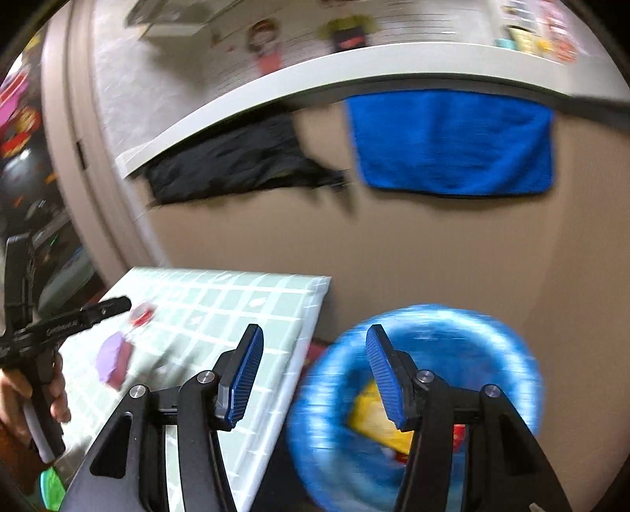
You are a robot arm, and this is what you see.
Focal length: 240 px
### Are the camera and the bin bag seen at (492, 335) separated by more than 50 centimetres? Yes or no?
no

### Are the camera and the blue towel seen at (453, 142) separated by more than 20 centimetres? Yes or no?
yes

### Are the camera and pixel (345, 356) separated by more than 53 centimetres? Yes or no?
no

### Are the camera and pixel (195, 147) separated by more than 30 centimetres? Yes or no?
yes

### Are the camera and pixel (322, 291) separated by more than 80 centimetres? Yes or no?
no

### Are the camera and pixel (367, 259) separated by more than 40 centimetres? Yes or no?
yes

